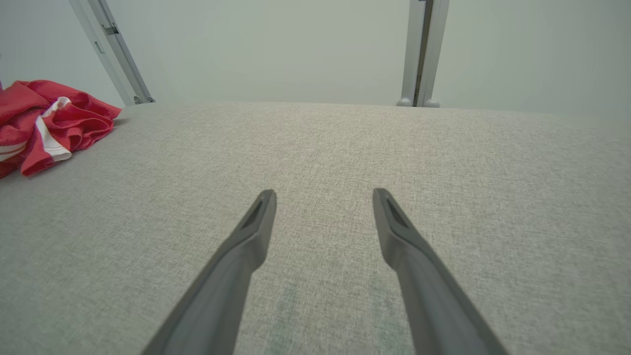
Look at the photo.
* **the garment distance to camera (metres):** 0.296
